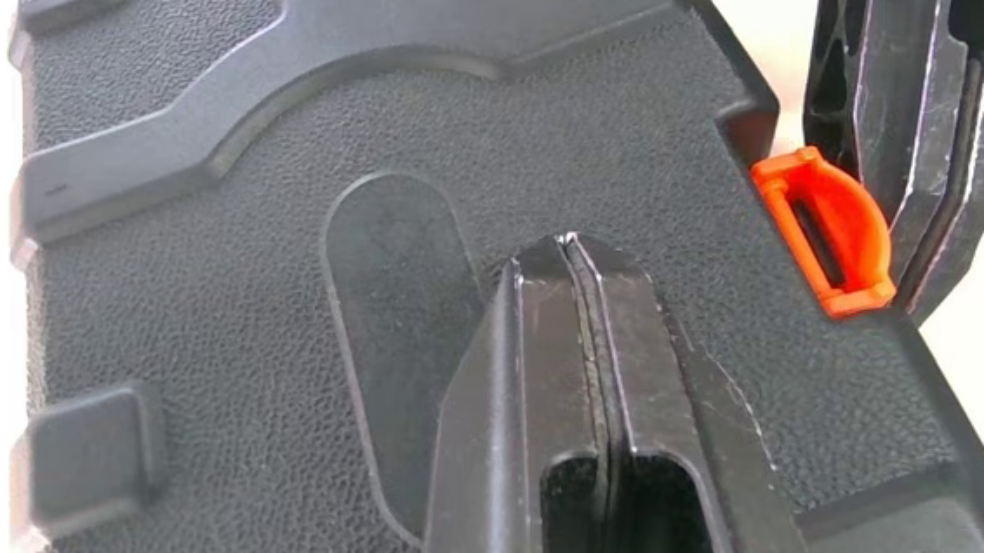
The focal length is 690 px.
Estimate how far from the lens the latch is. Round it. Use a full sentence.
The camera sees the latch at a depth of 0.11m.
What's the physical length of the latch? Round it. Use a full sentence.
Measured end to end, the latch is approximately 0.03m.
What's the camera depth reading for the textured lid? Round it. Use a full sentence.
The distance between the lens and the textured lid is 0.12m.
